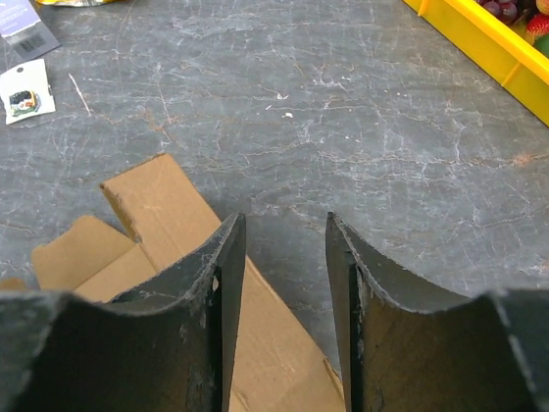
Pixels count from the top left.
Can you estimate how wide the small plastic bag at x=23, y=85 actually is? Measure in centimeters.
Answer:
~4.9 centimeters
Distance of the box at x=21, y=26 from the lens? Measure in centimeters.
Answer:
~41.2 centimeters
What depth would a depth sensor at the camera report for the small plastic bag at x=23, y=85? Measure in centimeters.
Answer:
~40.9 centimeters
